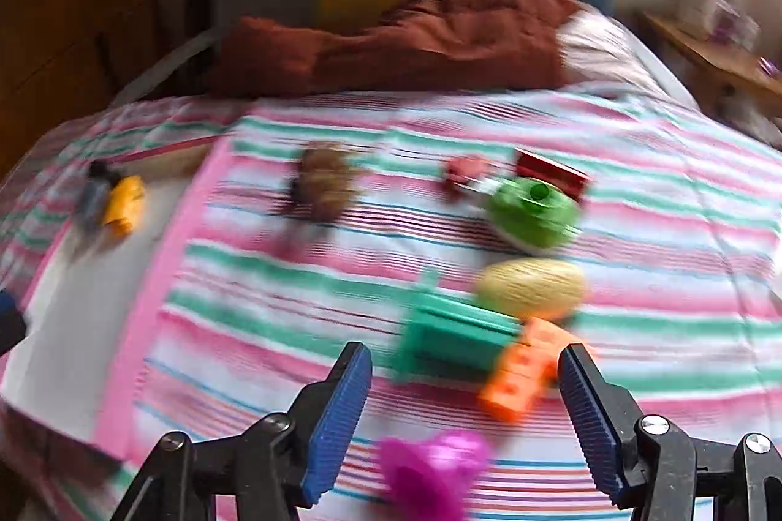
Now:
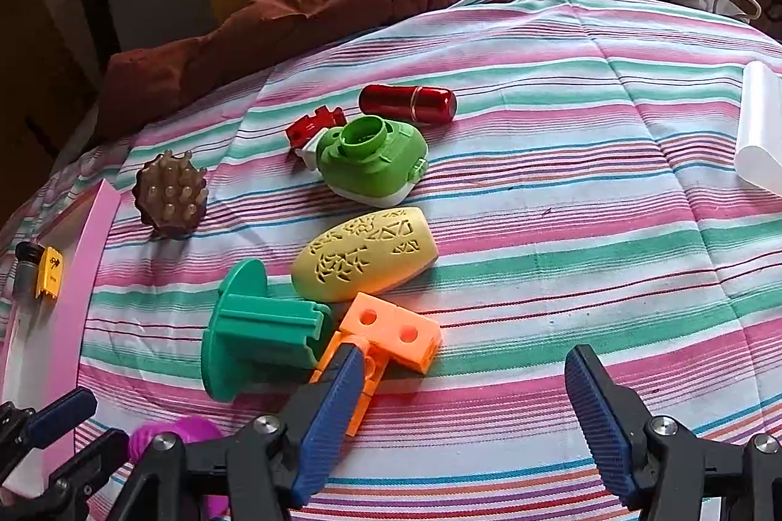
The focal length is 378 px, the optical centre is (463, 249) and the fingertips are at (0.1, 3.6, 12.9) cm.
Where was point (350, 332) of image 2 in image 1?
[533, 346]
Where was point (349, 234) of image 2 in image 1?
[527, 271]
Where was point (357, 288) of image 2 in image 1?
[530, 313]
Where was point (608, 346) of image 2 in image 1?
[684, 387]
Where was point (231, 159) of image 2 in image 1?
[374, 167]
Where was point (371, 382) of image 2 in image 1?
[538, 387]
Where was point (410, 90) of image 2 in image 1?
[554, 165]
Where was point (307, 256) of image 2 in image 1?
[494, 280]
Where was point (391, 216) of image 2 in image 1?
[559, 266]
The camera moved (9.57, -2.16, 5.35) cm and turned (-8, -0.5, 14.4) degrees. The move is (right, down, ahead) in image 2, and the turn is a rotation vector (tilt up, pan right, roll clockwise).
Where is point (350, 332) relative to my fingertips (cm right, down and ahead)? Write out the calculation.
Match in image 1: (533, 346)
Lens distortion: small
Without the rotation = (533, 346) rotated by (8, 0.5, -14.4) degrees = (550, 272)
Disparity in x = 550 - 350 = 200 px
Pixels from centre = 550 - 463 = 87 px
Depth = (focal length * move right - pixels from centre * move ahead) / disparity = (378 * 9.57 - 87 * 5.35) / 200 = (3617.46 - 465.45) / 200 = 3152.01 / 200 = 15.8 cm
Right of the camera ~ -5.0 cm
Down from the camera ~ 3.6 cm
From the fingertips = (right, down, depth) - fingertips = (-5.0, 3.6, 15.8) - (0.1, 3.6, 12.9) = (-5.1, 0.0, 2.9) cm
Is that point where the fingertips would close? no
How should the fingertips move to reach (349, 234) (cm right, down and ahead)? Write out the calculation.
Match in image 1: (527, 271)
Lens distortion: small
Without the rotation = (527, 271) rotated by (8, 0.5, -14.4) degrees = (528, 202)
Disparity in x = 528 - 349 = 179 px
Pixels from centre = 528 - 463 = 65 px
Depth = (focal length * move right - pixels from centre * move ahead) / disparity = (378 * 9.57 - 65 * 5.35) / 179 = (3617.46 - 347.75) / 179 = 3269.71 / 179 = 18.3 cm
Right of the camera ~ -5.7 cm
Down from the camera ~ -0.8 cm
From the fingertips = (right, down, depth) - fingertips = (-5.7, -0.8, 18.3) - (0.1, 3.6, 12.9) = (-5.8, -4.4, 5.4) cm
Is that point where the fingertips would close? no
